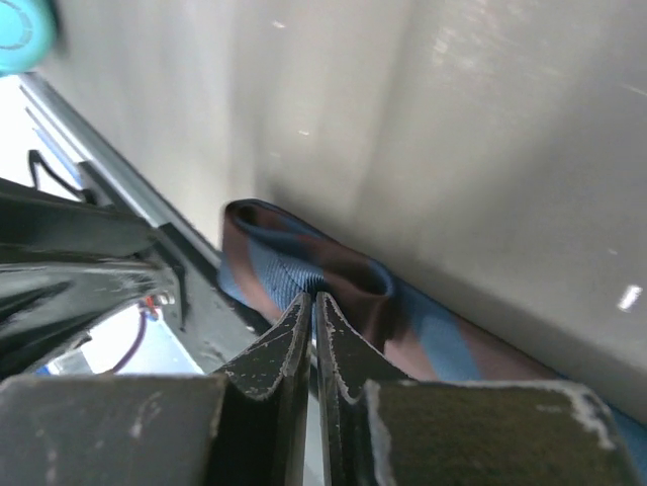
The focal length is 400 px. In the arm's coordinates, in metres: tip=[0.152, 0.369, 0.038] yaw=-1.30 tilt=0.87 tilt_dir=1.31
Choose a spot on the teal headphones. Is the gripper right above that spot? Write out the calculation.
Teal headphones: at (27, 25)
Spot straight below the gripper: (359, 274)
Error right in the picture ~ -0.301 m
Error up in the picture ~ 0.096 m
Picture right, in the arm's axes = (cos(yaw), sin(yaw)) = (cos(-1.30), sin(-1.30)) = (0.267, -0.964)
Picture up, in the arm's axes = (-sin(yaw), cos(yaw)) = (0.964, 0.267)
Move = error right * picture right + error up * picture up = -0.301 * (0.267, -0.964) + 0.096 * (0.964, 0.267) = (0.012, 0.316) m
New position = tip + move = (0.152, 0.369) + (0.012, 0.316) = (0.164, 0.685) m
Length of the move = sqrt(0.012**2 + 0.316**2) = 0.316 m
Lined up (within 0.02 m)? 0.316 >= 0.02, so no
